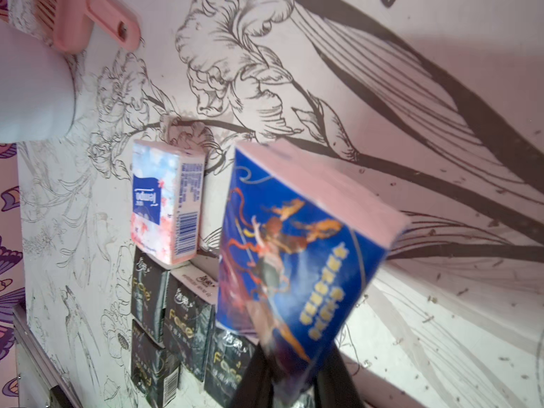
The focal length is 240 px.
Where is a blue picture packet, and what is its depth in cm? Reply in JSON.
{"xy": [299, 247], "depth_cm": 6.4}
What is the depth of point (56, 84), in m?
0.236
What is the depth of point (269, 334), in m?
0.072
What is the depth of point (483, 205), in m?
0.098
